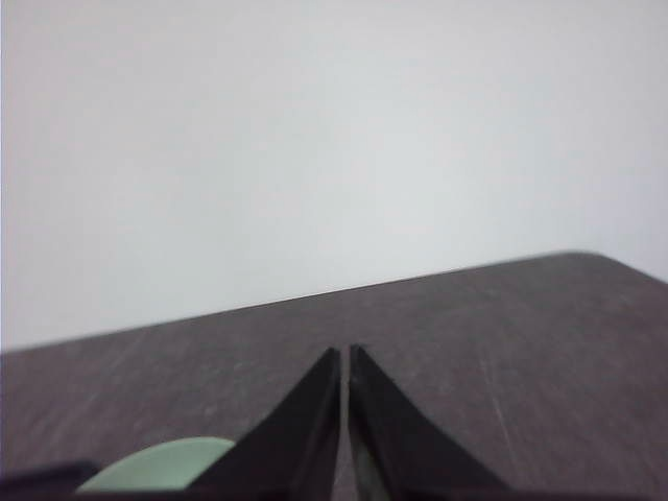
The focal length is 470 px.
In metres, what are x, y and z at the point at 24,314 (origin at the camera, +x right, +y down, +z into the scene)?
(-0.487, 0.100, 0.725)

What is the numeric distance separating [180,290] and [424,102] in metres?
0.47

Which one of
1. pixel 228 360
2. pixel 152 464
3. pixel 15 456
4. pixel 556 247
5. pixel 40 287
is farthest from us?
pixel 556 247

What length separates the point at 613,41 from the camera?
27.25 inches

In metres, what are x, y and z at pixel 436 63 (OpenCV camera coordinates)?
(0.134, -0.266, 0.677)

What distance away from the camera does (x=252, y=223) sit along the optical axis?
719 millimetres

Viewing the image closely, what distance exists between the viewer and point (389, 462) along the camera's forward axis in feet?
0.24

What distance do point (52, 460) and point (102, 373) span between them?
0.17 meters

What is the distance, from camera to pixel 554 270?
0.72m

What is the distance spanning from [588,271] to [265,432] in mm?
722

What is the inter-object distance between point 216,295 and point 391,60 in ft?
1.44

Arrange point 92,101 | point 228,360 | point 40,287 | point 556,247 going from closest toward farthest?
point 228,360, point 92,101, point 40,287, point 556,247

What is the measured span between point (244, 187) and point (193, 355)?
9.91 inches

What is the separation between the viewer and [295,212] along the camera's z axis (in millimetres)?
721

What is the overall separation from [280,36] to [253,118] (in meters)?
0.12

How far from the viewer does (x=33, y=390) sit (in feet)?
1.87

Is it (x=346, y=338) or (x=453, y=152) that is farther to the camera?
(x=453, y=152)

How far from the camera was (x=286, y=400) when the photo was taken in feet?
0.31

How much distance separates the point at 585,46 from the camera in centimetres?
69.0

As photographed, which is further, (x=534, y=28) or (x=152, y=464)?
(x=534, y=28)

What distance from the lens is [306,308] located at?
711 mm

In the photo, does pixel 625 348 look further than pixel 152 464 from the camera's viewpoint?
Yes

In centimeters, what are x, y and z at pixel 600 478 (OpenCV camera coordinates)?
(17.8, 15.8, 32.6)
